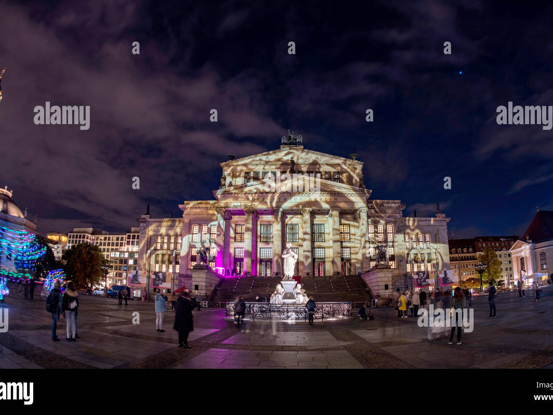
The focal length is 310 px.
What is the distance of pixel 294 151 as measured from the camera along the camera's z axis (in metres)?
52.0

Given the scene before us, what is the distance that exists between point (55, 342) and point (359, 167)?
160ft

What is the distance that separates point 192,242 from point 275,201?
1603 cm

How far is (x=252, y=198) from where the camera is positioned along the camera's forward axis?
47197mm

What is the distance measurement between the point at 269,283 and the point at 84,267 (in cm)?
3106

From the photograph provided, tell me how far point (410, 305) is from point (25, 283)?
3206 centimetres

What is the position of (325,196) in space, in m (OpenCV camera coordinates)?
(7.58, -1.77, 46.63)

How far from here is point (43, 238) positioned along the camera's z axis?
63546mm

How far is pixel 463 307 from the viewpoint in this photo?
965 cm

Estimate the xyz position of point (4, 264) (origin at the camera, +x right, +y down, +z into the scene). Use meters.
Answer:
(-57.34, 11.97, 67.93)

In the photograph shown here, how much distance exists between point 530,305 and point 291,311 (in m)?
16.1

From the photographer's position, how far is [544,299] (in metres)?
22.6

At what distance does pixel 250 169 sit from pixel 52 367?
47601 millimetres

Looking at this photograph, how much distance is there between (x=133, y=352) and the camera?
818cm

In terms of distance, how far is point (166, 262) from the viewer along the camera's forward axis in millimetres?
55018

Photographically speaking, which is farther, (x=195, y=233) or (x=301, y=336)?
(x=195, y=233)

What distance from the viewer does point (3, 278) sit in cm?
3541

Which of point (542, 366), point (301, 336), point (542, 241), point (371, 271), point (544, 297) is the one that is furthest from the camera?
point (542, 241)

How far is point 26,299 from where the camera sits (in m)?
24.5

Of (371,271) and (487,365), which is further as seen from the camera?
(371,271)

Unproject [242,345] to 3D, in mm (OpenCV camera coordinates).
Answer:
(-1075, 4390, 9831)

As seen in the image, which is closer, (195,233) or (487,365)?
(487,365)

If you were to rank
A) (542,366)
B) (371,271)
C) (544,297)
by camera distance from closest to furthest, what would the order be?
(542,366)
(544,297)
(371,271)
